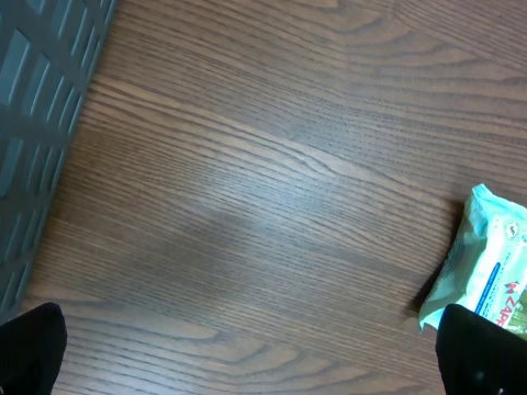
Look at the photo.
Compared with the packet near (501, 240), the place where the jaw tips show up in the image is lower.
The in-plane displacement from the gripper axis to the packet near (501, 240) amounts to 19.8 cm to the right and 7.8 cm down.
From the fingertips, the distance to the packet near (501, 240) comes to 26.7 cm.
